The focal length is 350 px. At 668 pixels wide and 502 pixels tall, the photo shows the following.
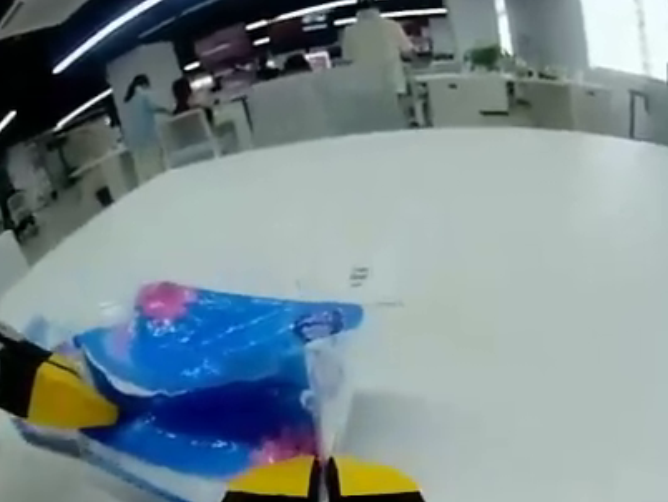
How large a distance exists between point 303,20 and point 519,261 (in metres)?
3.307

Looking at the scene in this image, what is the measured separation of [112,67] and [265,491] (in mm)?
5548

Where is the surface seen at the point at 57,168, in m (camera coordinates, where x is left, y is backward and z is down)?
(3.924, -3.827, -1.364)

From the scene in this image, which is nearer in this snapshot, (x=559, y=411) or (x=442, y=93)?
(x=559, y=411)

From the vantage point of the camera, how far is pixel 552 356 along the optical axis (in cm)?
17.2

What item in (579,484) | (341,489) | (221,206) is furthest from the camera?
(221,206)

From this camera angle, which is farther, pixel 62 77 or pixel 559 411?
pixel 62 77

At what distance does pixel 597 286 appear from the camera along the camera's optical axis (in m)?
0.213

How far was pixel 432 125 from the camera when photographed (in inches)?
104.27

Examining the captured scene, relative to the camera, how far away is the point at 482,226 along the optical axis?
316mm

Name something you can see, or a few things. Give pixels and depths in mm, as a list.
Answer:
- blue pack [213,351]: 148 mm

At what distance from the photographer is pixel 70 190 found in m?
4.005

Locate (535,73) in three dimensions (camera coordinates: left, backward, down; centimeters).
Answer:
(-175.6, -242.3, -160.6)

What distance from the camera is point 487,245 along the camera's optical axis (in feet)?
0.943

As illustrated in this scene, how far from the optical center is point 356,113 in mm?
973

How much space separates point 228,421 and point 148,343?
6.1cm

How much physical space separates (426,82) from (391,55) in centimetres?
43.0

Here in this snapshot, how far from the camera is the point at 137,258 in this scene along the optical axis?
41.9 cm
